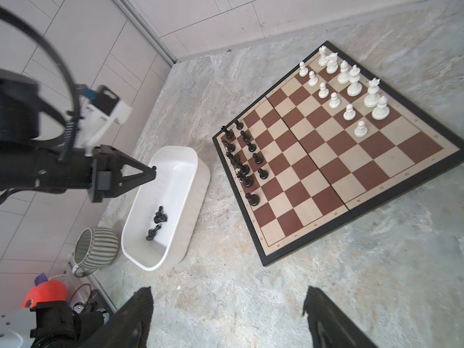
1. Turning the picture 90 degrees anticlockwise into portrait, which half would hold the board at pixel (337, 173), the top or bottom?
top
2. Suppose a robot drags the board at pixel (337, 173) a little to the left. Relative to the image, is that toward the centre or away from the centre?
toward the centre
